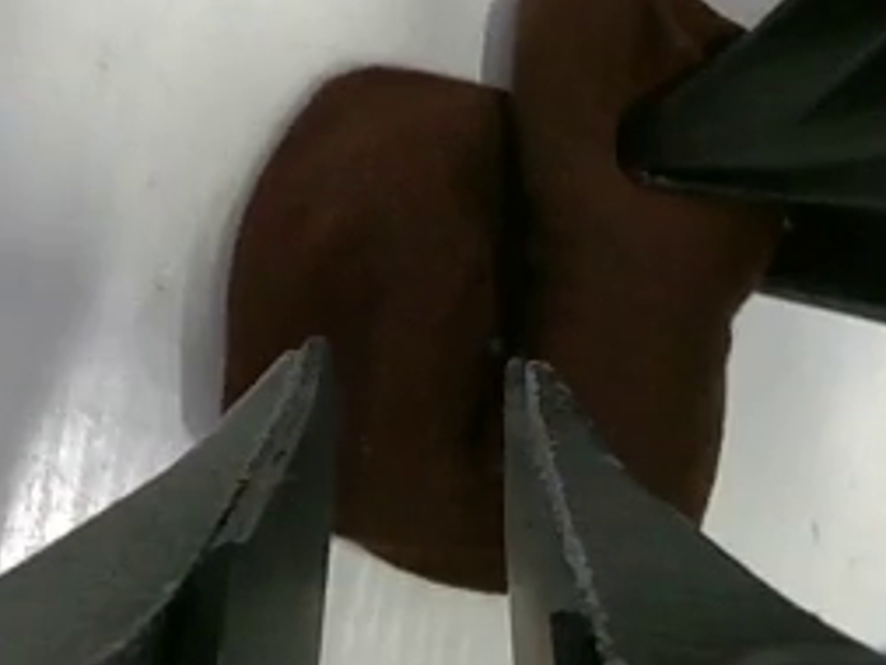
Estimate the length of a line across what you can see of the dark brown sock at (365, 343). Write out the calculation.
True size ≈ 7.6 cm
Edges: (362, 545), (371, 73)
Apparent size = sqrt((371 - 362)^2 + (545 - 73)^2) = 472 px
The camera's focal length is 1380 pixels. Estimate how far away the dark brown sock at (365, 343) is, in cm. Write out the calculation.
Distance from the camera = focal length * true size / apparent size = 1380 * 7.6 / 472 = 22.2 cm
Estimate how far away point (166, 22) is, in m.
0.211
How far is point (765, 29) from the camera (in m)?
0.220
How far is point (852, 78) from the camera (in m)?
0.202
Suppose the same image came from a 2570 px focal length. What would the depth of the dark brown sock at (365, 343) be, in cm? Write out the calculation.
Distance from the camera = focal length * true size / apparent size = 2570 * 7.6 / 472 = 41.4 cm
